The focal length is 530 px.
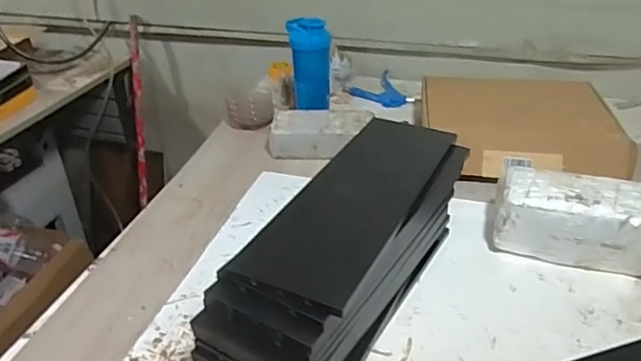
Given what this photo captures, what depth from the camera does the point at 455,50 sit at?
1.384m

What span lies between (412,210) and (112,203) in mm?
1618

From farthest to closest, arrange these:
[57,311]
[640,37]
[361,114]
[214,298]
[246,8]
[246,8] → [640,37] → [361,114] → [57,311] → [214,298]

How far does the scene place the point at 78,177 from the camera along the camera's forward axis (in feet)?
6.377

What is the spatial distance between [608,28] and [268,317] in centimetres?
116.7

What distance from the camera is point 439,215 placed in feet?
2.553

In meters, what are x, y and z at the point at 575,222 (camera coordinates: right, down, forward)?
(0.356, 0.058, 0.735)

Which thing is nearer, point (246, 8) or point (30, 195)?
point (246, 8)

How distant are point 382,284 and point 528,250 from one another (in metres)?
0.286

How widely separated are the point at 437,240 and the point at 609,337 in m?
0.259

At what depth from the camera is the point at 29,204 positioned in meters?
1.873

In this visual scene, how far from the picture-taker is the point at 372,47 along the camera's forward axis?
1.434 metres

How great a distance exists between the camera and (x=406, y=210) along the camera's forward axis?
649 millimetres

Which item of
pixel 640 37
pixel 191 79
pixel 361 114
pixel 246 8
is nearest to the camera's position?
pixel 361 114

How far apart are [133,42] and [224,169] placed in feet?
2.523

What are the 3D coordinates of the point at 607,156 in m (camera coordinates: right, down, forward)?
(0.534, -0.045, 0.976)

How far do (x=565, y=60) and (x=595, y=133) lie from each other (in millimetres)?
398

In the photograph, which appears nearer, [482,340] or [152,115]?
[482,340]

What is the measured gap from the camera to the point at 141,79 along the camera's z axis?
169.0 cm

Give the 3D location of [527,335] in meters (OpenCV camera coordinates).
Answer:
(0.269, 0.201, 0.687)

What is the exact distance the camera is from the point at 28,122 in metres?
1.374

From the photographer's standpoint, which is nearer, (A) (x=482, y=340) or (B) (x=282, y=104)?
(A) (x=482, y=340)

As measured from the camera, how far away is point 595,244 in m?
0.750
